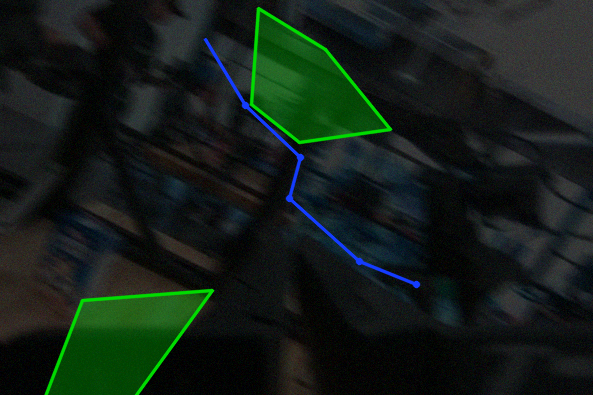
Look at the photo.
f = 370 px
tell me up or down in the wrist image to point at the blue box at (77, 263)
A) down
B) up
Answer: A
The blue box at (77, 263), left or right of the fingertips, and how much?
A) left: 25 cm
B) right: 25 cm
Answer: A
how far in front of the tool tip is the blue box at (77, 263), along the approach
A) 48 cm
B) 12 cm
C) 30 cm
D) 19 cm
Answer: C
